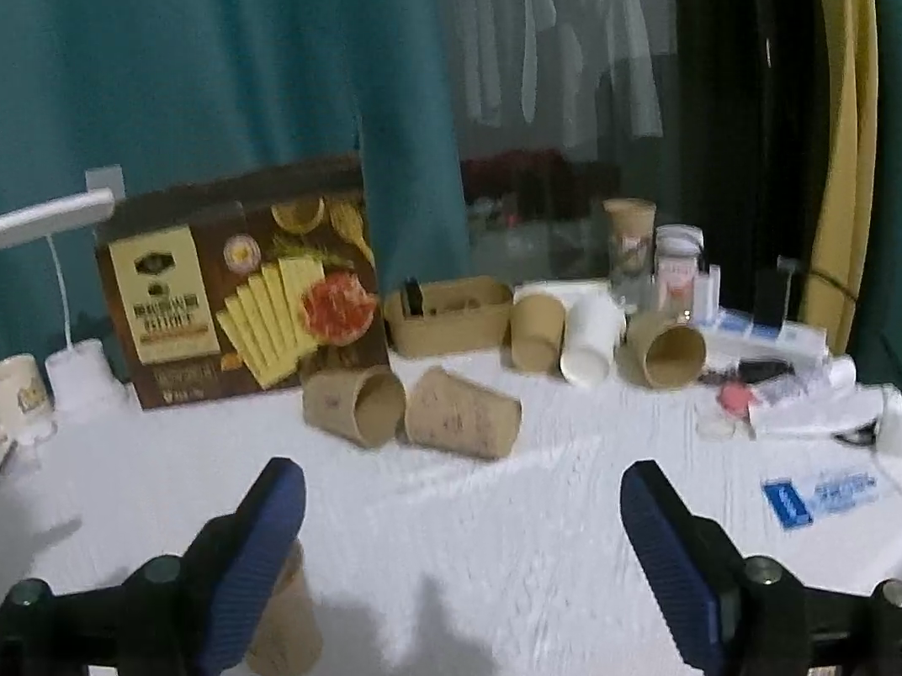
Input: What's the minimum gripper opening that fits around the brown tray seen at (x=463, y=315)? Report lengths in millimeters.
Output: Around 150 mm across.
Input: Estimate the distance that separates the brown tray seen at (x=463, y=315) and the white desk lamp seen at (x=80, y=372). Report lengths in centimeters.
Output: It's about 51.7 cm.
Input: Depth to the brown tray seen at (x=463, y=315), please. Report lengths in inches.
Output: It's about 24.5 in away.
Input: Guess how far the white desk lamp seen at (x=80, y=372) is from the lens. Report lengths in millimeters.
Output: I'd estimate 547 mm.
